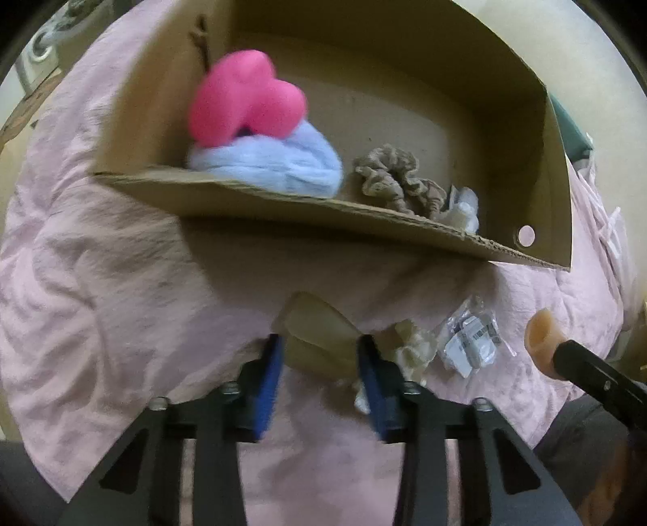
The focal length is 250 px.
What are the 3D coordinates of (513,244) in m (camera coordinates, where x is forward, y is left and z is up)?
(0.186, -0.185, 0.029)

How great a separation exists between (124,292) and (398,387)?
138 mm

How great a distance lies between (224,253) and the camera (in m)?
0.13

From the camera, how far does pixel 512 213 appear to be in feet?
0.61

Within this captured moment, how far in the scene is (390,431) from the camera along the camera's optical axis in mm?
67

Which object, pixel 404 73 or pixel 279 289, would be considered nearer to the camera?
pixel 279 289

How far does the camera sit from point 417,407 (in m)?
0.07

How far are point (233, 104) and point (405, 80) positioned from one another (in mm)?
199

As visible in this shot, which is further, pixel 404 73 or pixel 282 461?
pixel 404 73

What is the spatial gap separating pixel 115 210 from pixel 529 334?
0.24 meters

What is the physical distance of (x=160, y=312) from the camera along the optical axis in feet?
0.35

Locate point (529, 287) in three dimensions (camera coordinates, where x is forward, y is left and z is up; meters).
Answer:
(0.203, -0.231, -0.014)

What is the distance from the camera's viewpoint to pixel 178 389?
0.341 ft

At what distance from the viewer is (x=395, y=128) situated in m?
0.17

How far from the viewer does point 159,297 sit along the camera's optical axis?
0.358ft

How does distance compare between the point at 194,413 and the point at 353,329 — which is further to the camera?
the point at 353,329

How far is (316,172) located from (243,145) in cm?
3.5

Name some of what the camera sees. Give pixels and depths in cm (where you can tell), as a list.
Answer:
- clear plastic packet (469, 344)
- pink plush (242, 101): 6.9 cm
- beige scrunchie (392, 178): 15.9 cm
- cardboard box (542, 134)
